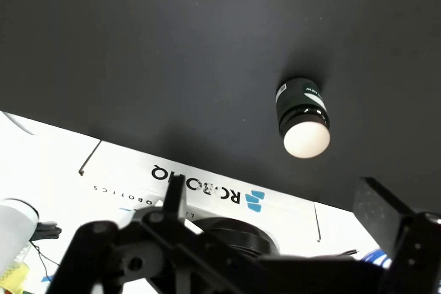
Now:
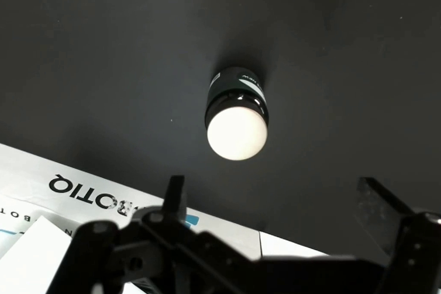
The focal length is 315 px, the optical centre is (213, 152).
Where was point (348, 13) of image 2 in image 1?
[396, 29]
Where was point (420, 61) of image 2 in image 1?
out of view
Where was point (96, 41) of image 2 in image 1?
[186, 64]
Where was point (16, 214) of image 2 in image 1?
[132, 197]
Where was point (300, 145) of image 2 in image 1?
[351, 134]
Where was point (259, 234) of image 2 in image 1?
[314, 204]
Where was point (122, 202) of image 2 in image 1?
[205, 184]
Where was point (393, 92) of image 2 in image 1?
[435, 89]
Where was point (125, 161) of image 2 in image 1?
[205, 152]
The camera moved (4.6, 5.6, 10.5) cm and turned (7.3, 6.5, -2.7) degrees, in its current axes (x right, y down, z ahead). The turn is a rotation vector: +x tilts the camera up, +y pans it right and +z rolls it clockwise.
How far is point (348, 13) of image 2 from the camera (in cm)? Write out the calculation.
Same point in image 1: (396, 29)
Lens distortion: small
Corrected for the turn = (396, 29) rotated by (-7.3, -6.5, 2.7) degrees = (349, 86)
Parallax in y = 86 - 13 = 73 px
Pixels from centre = 86 - 152 = -66 px
Depth = (focal length · move down - pixels from centre · move ahead) / parallax = (315 · 5.6 - (-66) · 10.5) / 73 = (1764 - (-693)) / 73 = 2457 / 73 = 33.7 cm
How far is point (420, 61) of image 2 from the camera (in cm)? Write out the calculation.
Same point in image 1: out of view, so can't triangulate
Estimated depth ≈ 35.9 cm
